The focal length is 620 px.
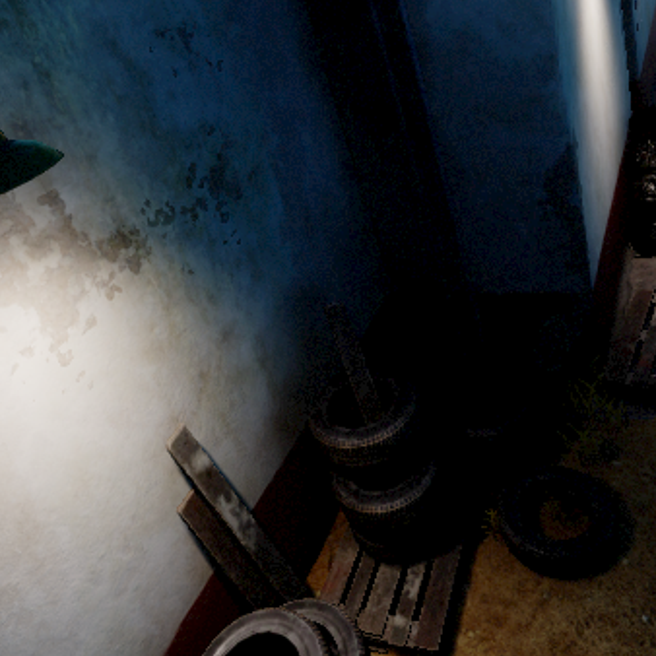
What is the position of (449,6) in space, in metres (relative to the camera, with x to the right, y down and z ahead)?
(0.77, -2.05, 3.74)

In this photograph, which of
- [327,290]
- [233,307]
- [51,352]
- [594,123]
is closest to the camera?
[51,352]

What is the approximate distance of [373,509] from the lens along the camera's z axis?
3.72 m

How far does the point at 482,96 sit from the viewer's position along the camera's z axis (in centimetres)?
402

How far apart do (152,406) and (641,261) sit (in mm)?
4974

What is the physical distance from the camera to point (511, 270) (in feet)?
15.8

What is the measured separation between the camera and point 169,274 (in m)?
3.20

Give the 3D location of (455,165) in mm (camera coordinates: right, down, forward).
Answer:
(923, -1201, 4438)

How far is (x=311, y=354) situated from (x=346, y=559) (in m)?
1.34

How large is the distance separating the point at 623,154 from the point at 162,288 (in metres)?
5.30

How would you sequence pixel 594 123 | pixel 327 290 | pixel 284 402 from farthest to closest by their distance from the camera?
pixel 594 123, pixel 327 290, pixel 284 402

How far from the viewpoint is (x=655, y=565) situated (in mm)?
3773

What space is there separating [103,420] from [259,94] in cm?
215

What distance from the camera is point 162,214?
313cm

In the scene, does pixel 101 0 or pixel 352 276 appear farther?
pixel 352 276

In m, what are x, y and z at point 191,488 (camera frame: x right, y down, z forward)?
(-0.74, 0.83, 3.44)

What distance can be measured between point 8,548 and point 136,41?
233 centimetres

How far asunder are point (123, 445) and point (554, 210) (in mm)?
3194

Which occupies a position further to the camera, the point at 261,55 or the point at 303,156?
the point at 303,156

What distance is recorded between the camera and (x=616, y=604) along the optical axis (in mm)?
3679

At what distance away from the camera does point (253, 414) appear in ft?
12.7

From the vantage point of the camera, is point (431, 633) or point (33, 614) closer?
point (33, 614)

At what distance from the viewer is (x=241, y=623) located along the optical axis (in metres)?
3.18
